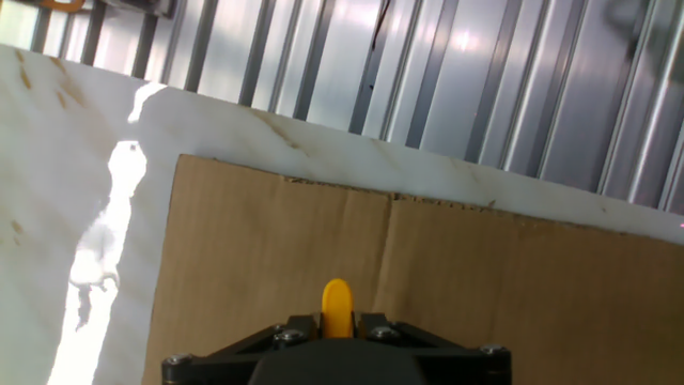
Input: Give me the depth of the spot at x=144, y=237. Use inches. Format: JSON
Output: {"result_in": 13.5}
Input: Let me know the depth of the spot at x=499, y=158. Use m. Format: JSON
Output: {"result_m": 0.319}
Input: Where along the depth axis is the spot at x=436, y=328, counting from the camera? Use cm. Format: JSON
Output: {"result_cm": 31.5}
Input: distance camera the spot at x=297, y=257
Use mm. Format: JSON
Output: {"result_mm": 324}
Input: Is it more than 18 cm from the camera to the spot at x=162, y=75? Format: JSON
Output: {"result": true}
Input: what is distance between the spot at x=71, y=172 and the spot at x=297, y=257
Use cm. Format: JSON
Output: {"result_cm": 17.6}
